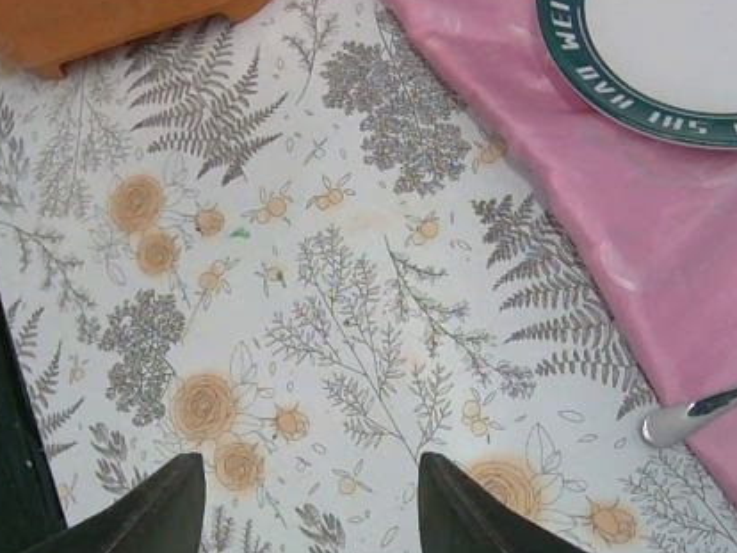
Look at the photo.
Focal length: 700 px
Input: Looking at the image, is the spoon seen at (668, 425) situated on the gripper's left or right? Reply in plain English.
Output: I'd say right.
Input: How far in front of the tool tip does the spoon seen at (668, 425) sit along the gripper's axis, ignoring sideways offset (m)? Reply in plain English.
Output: 0.12 meters forward.
